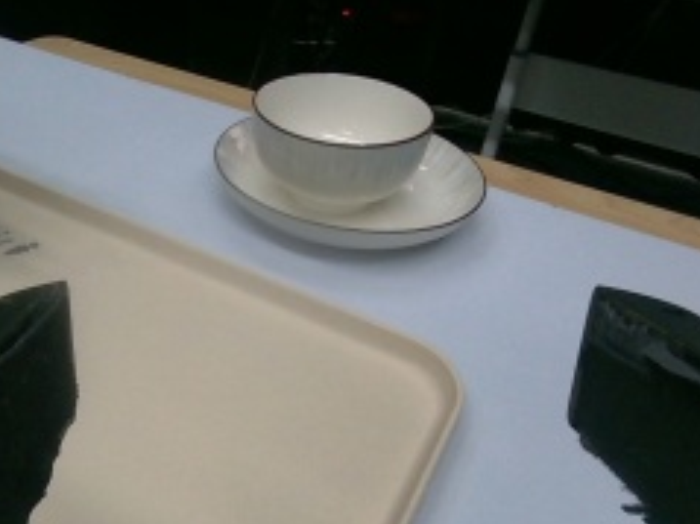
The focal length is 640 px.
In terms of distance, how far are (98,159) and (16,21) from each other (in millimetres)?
1051

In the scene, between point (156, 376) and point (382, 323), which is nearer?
point (156, 376)

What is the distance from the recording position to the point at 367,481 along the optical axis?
0.26m

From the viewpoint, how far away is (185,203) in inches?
16.49

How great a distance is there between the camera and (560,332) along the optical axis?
36.6 centimetres

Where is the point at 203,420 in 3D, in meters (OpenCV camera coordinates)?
(-0.063, 0.069, 0.268)

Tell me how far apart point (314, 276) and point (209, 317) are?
0.244 feet

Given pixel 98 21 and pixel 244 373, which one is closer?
pixel 244 373

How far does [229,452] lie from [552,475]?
0.449ft

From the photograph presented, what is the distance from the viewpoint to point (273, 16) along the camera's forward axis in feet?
6.10

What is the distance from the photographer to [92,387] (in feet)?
0.89

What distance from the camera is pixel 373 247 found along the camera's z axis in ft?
1.24

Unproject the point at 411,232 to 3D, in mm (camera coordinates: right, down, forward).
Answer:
(34, -16, 378)

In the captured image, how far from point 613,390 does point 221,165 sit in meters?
0.35

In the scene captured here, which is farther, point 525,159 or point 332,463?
point 525,159

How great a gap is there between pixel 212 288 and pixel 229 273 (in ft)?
0.04

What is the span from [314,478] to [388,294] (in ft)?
0.46

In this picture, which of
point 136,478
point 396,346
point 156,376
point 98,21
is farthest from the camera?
point 98,21

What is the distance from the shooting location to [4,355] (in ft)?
0.22

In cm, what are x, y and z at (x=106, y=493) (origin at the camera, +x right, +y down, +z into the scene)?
(-9.3, 8.9, 23.0)

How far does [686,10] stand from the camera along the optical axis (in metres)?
1.84

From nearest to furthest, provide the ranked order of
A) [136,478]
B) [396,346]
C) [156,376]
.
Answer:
[136,478]
[156,376]
[396,346]

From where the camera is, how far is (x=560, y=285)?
40.6cm
